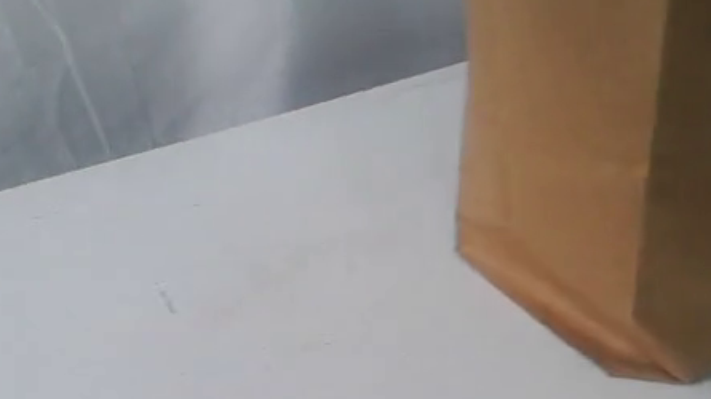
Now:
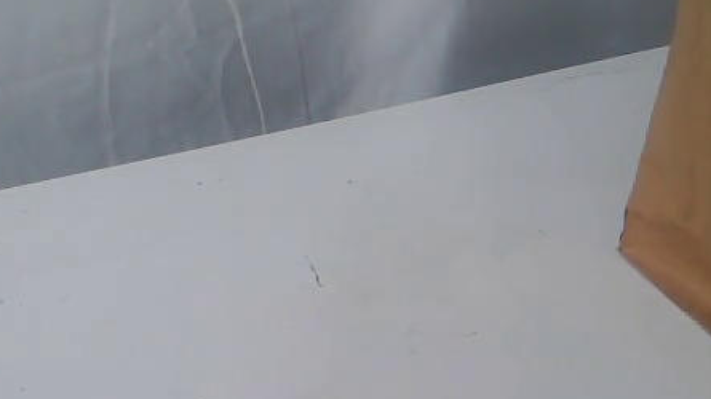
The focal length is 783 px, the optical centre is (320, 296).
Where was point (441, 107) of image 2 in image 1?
[284, 126]
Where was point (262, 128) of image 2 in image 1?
[107, 155]
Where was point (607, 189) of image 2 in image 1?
[442, 195]
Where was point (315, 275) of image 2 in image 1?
[167, 302]
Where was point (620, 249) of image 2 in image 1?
[457, 252]
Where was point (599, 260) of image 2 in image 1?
[439, 264]
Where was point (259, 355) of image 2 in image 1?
[113, 390]
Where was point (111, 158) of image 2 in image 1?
out of view
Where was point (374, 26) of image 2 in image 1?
[211, 49]
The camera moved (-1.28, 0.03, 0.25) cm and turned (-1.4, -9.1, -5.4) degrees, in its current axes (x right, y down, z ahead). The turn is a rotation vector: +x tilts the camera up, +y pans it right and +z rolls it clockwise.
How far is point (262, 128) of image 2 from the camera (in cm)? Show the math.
In image 1: (107, 155)
Lens distortion: small
Corrected for the turn = (107, 155) rotated by (1.4, 9.1, 5.4) degrees = (250, 126)
Shift in x = 250 − 262 = -12 px
Pixels from centre = 250 − 320 = -70 px
Depth = (focal length × move right − pixels from centre × move ahead) / shift = (783 × (-1.28) − (-70) × 0.25) / (-12) = (-1002.24 − (-17.5)) / (-12) = -984.74 / (-12) = 82.1 cm
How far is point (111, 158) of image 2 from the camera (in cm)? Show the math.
In image 1: out of view, so can't triangulate
Estimated depth ≈ 79.7 cm
